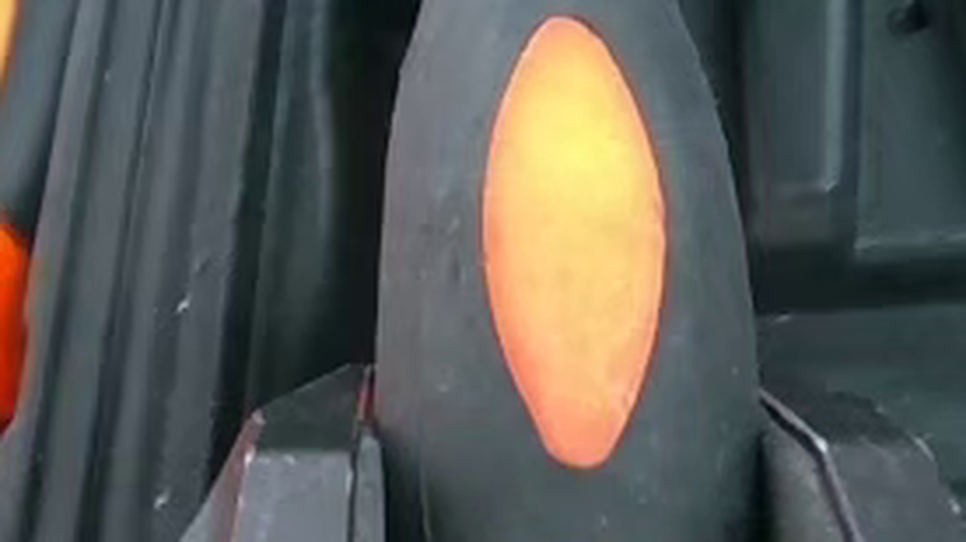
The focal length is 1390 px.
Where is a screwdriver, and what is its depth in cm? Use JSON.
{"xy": [561, 298], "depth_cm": 8.4}
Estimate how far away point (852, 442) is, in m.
0.08
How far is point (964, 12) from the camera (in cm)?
12.7
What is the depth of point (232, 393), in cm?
12.3
